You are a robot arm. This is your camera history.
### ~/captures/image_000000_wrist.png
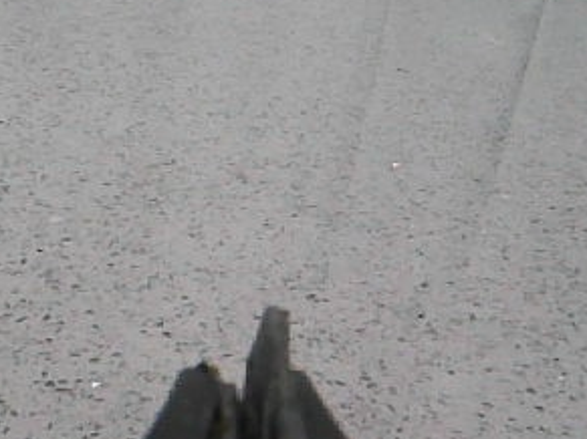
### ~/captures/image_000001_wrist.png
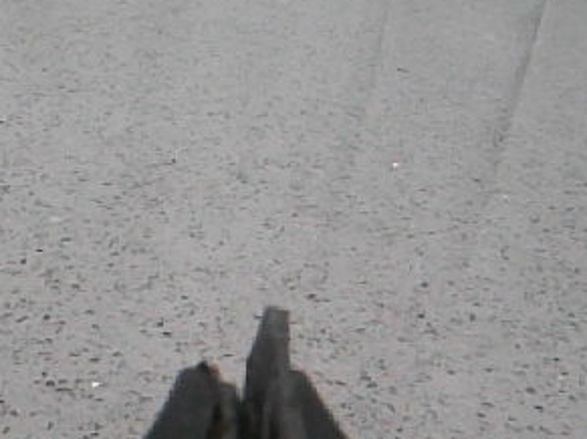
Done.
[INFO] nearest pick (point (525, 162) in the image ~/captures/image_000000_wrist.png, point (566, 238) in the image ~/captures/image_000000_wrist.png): point (566, 238) in the image ~/captures/image_000000_wrist.png
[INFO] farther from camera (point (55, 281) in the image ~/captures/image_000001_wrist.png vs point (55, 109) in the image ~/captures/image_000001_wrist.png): point (55, 109) in the image ~/captures/image_000001_wrist.png
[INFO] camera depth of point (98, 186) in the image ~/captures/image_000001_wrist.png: 33.8 centimeters
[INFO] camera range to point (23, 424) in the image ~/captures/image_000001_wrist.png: 22.4 centimeters
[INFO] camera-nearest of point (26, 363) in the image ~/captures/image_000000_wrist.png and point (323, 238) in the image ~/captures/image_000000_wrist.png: point (26, 363) in the image ~/captures/image_000000_wrist.png
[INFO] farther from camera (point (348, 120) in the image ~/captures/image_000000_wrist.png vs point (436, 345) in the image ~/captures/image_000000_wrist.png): point (348, 120) in the image ~/captures/image_000000_wrist.png
